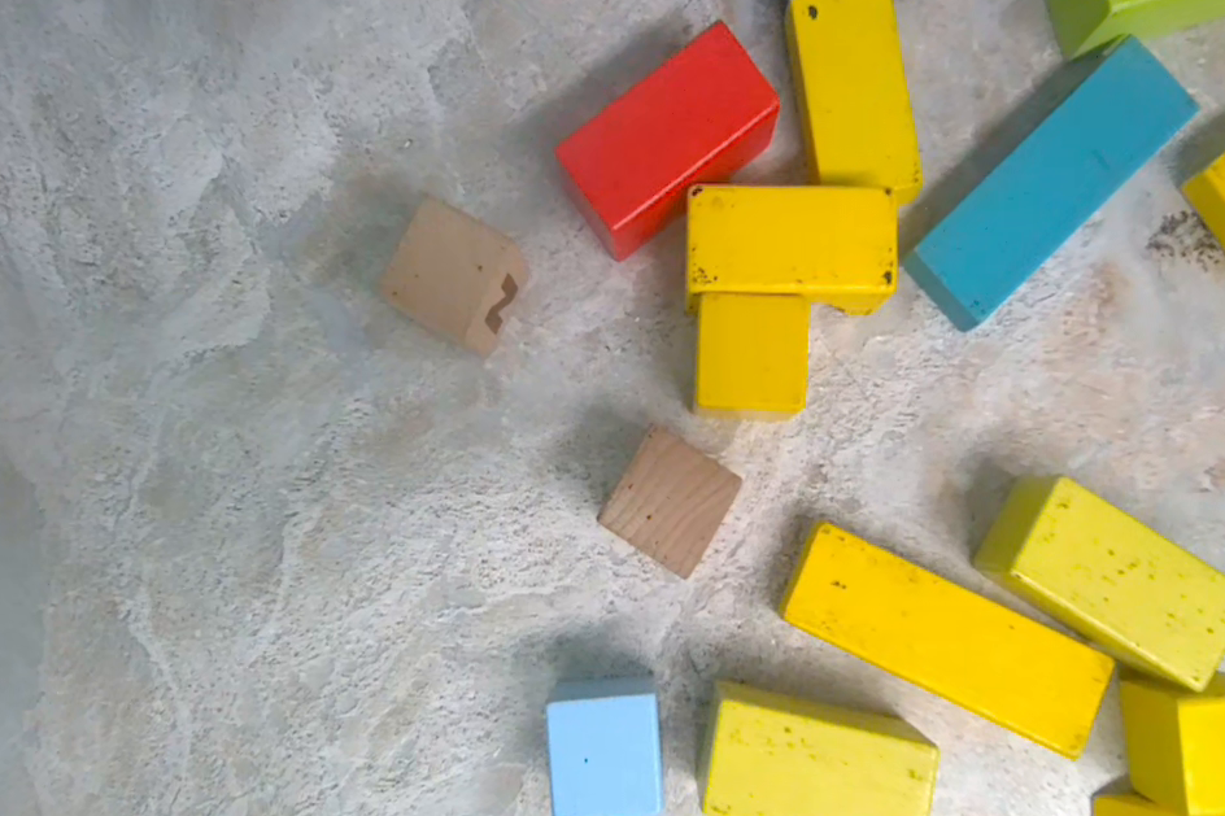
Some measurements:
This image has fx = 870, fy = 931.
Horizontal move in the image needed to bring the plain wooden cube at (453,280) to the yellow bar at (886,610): right.
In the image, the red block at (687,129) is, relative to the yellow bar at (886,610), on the left.
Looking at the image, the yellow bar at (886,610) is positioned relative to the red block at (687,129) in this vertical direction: down.
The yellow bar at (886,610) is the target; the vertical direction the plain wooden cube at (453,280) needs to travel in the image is down.
